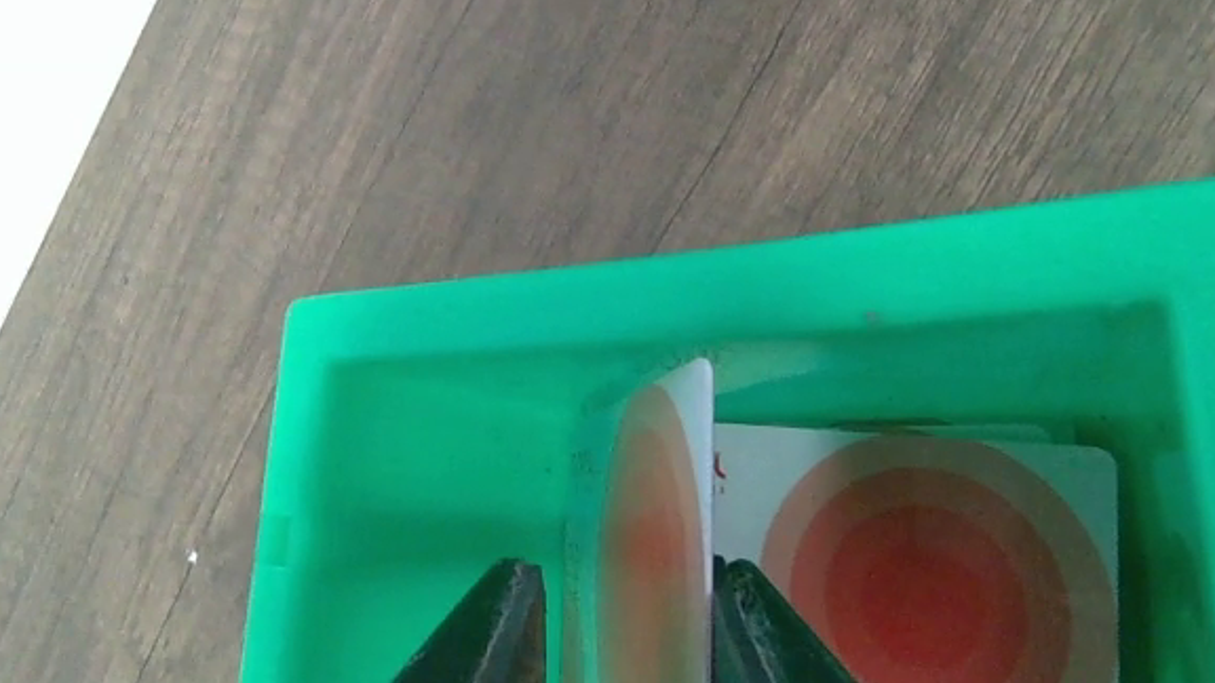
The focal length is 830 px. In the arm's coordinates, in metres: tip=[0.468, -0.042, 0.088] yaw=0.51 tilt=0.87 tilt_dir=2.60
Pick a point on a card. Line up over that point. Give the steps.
Card: pixel (948, 563)
Spot straight below the gripper: (637, 611)
Offset right in the image: about 0.026 m
Offset up in the image: about 0.006 m
Image right, in the arm's axes = (cos(yaw), sin(yaw)) = (cos(0.51), sin(0.51)) = (0.873, 0.488)
Image up, in the arm's axes = (-sin(yaw), cos(yaw)) = (-0.488, 0.873)
Move = offset right * image right + offset up * image up = 0.026 * (0.873, 0.488) + 0.006 * (-0.488, 0.873) = (0.020, 0.018) m
Target = tip + move = (0.468, -0.042) + (0.020, 0.018) = (0.488, -0.024) m
Distance to move = sqrt(0.020^2 + 0.018^2) = 0.027 m
Lined up to begin with (within 0.02 m)? 0.027 >= 0.02, so no
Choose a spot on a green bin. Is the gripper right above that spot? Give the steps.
Green bin: pixel (1123, 317)
Spot straight below the gripper: (637, 611)
Offset right in the image: about 0.054 m
Offset up in the image: about 0.028 m
Image right, in the arm's axes = (cos(yaw), sin(yaw)) = (cos(0.51), sin(0.51)) = (0.873, 0.488)
Image up, in the arm's axes = (-sin(yaw), cos(yaw)) = (-0.488, 0.873)
Move = offset right * image right + offset up * image up = 0.054 * (0.873, 0.488) + 0.028 * (-0.488, 0.873) = (0.033, 0.051) m
Target = tip + move = (0.468, -0.042) + (0.033, 0.051) = (0.501, 0.009) m
Distance to move = sqrt(0.033^2 + 0.051^2) = 0.061 m
Lined up (within 0.02 m)? 0.061 >= 0.02, so no
